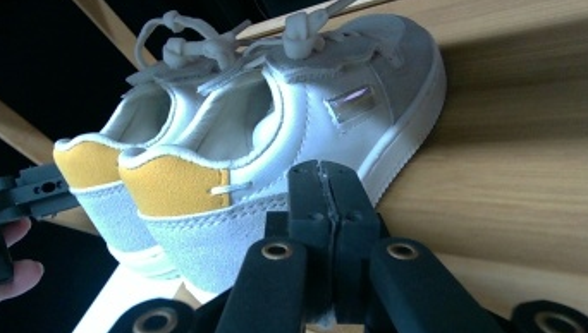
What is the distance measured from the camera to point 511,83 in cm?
16.2

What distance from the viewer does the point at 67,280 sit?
110.6 cm

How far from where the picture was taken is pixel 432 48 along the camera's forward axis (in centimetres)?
16.5

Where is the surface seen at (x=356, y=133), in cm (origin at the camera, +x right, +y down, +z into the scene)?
(2.2, -1.2, 13.2)

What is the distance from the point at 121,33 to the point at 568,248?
0.391m

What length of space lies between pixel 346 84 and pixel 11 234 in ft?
0.626

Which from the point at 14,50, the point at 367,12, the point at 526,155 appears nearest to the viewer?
the point at 526,155

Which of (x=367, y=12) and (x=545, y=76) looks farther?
(x=367, y=12)

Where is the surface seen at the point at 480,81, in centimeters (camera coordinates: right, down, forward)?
(8.4, -3.9, 17.1)

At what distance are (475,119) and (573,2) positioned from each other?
0.265 feet

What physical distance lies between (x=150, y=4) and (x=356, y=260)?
5.178 ft

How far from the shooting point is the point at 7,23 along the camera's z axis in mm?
874

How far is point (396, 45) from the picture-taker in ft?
0.527

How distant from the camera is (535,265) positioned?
4.34 inches

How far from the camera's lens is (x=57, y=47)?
92.0 centimetres

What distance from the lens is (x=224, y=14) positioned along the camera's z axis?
1.500 metres

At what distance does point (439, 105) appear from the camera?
16.3cm

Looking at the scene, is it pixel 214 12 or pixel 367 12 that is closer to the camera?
pixel 367 12

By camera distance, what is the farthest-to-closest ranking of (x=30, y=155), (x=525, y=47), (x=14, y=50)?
1. (x=14, y=50)
2. (x=30, y=155)
3. (x=525, y=47)

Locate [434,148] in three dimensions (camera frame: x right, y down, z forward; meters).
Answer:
(0.058, -0.008, 0.157)

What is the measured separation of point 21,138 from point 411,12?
12.37 inches

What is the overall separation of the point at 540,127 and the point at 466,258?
60 mm

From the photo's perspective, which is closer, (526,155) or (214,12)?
(526,155)
